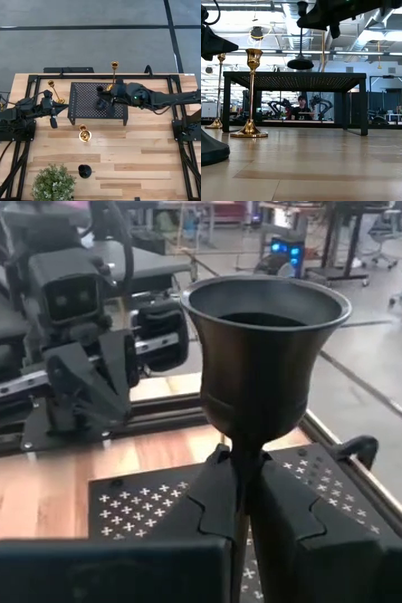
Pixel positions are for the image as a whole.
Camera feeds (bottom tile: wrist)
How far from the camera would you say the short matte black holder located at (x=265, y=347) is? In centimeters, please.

7.7

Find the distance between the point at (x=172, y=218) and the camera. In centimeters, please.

487.8

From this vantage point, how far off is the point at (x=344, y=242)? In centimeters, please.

460.0

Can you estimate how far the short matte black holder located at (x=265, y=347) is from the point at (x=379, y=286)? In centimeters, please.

515.4

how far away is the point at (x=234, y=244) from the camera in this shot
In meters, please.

5.342

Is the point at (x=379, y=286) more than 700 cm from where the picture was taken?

no

